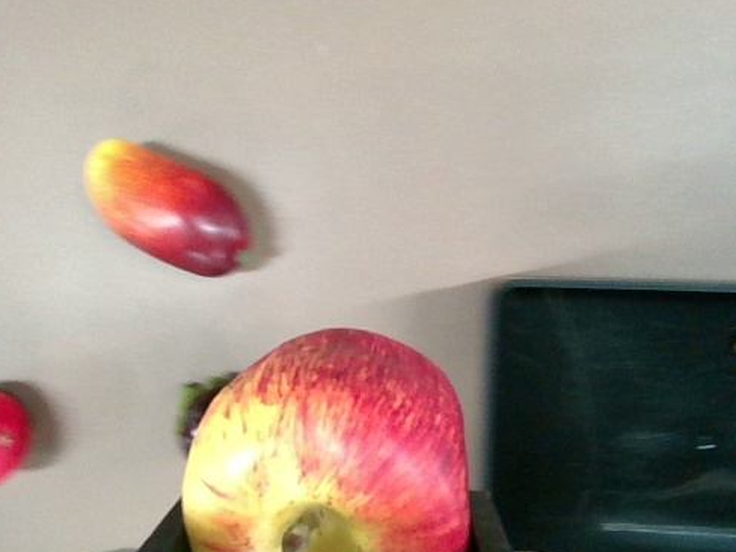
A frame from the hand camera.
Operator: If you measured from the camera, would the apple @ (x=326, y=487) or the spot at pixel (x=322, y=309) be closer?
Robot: the apple @ (x=326, y=487)
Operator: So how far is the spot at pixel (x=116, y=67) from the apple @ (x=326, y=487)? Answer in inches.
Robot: 15.5 inches
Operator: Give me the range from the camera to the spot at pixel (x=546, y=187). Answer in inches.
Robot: 15.3 inches
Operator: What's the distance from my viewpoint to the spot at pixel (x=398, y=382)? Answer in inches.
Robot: 5.1 inches
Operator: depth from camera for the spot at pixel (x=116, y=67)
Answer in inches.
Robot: 16.5 inches
